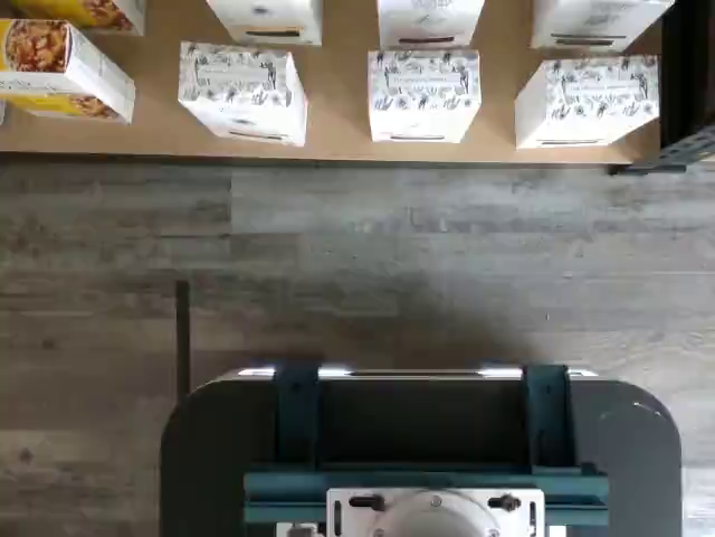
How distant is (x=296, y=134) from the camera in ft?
2.832

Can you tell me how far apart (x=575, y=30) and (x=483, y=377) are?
1.518ft

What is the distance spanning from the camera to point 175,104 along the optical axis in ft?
3.047

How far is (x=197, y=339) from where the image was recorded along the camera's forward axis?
0.999m

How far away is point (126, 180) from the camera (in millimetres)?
1002

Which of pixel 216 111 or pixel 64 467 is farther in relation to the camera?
pixel 64 467

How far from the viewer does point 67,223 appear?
1004 mm

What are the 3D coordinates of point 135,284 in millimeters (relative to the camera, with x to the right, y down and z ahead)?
(-343, 6, 1001)

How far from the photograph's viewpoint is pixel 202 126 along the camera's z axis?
92.7 centimetres

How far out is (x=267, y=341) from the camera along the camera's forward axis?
3.270 feet

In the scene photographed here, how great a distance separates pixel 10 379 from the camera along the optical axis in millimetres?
1007

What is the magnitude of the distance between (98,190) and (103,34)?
22.0 centimetres

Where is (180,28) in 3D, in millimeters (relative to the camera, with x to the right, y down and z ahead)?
(-256, -345, 929)

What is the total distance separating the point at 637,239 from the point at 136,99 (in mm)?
734

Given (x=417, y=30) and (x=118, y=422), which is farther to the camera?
(x=118, y=422)

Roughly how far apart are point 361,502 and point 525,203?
1.831 feet

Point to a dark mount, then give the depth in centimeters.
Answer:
[418,458], 65.2 centimeters
